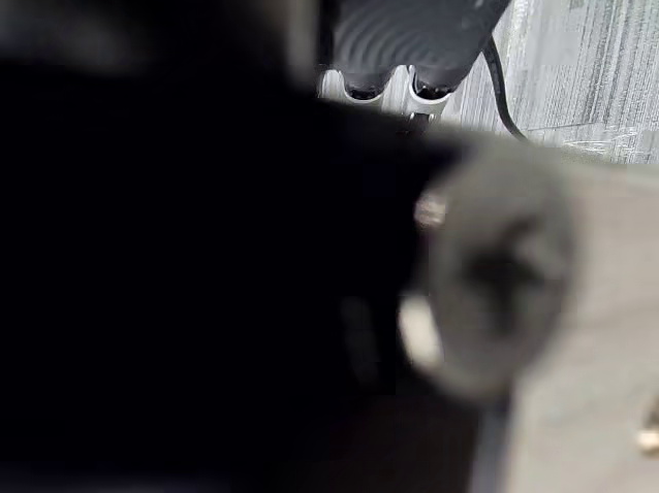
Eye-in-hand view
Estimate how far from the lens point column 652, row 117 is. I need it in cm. 55.7cm.
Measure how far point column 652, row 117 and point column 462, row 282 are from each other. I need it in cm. 73.8cm.
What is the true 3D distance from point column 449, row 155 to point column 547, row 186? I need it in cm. 2.4cm.
